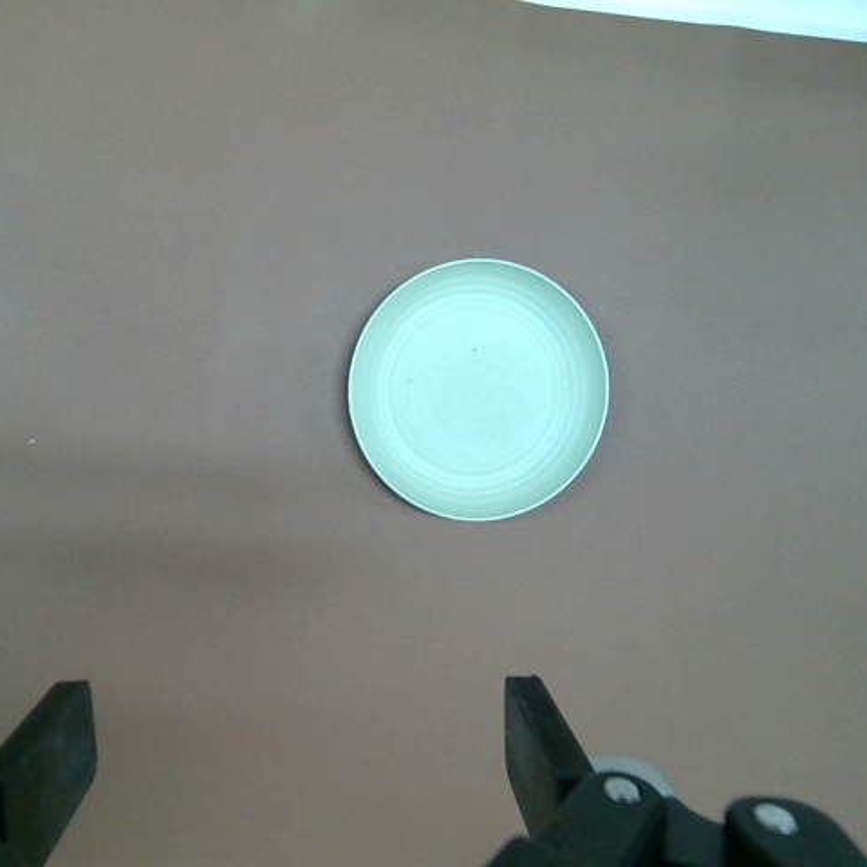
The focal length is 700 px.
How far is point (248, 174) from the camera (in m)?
0.609
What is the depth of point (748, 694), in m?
0.639
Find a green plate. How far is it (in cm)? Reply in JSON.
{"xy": [479, 380], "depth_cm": 61.7}
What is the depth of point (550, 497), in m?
0.610
